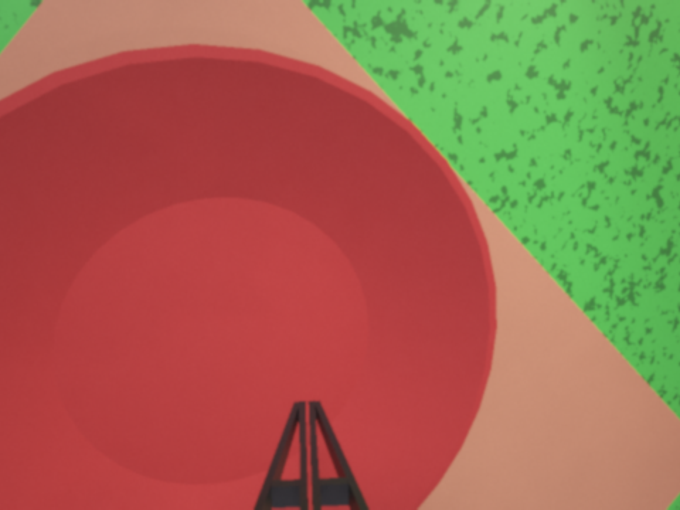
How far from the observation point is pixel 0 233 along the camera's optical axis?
10.9 cm

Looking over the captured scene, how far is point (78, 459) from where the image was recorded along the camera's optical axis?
13.9cm

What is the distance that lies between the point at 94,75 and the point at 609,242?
0.213 m

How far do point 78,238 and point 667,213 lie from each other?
0.247 meters

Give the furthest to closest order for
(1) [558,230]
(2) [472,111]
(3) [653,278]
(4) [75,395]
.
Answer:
(3) [653,278] > (1) [558,230] > (2) [472,111] > (4) [75,395]

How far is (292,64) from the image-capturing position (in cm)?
11.6

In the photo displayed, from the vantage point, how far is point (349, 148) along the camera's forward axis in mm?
135

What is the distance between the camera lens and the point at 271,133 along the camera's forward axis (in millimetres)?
128

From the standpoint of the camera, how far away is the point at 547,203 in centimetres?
19.2

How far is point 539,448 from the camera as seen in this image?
22.4 centimetres

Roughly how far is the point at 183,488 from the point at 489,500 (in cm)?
14.8

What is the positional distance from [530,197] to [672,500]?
8.75 inches

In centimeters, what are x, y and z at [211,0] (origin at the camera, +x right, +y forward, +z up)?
(-3.8, 12.7, 7.4)

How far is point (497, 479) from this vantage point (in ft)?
0.721

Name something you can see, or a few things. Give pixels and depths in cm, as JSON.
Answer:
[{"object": "plate", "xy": [170, 293], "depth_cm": 13.9}]

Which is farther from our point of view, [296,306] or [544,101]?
[544,101]

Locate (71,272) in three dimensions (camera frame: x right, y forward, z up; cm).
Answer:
(-8.0, 12.6, -0.5)
